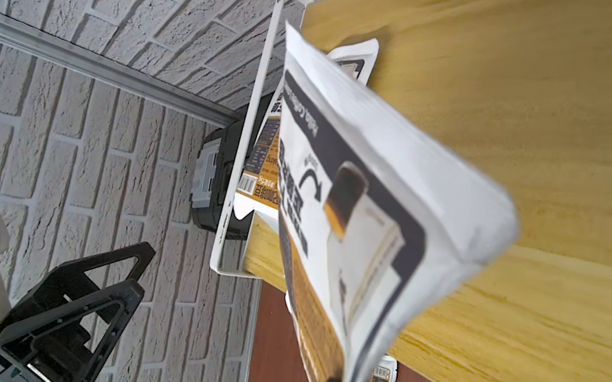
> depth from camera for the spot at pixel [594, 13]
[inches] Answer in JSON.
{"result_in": 5.2}
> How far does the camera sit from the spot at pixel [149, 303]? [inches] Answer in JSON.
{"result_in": 32.9}
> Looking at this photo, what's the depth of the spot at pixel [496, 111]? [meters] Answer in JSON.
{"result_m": 0.151}
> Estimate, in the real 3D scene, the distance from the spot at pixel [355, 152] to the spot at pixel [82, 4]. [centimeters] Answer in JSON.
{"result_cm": 70.0}
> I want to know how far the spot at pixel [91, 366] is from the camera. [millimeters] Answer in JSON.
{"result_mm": 301}
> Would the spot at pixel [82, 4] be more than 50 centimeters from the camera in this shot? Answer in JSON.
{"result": true}
